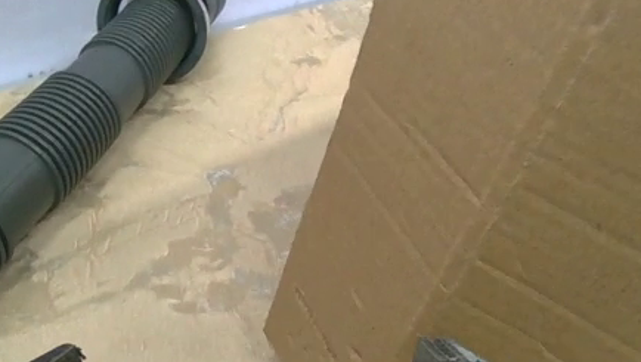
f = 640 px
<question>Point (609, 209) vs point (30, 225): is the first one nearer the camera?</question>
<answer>Yep.</answer>
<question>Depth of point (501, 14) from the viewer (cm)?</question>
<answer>About 12.9 centimeters.</answer>
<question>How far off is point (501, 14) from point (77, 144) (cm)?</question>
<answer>About 22.5 centimeters.</answer>
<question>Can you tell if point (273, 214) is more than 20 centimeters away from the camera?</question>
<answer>Yep.</answer>
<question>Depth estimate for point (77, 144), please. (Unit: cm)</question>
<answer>About 29.6 centimeters.</answer>
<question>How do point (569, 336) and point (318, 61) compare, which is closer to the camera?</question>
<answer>Point (569, 336).</answer>
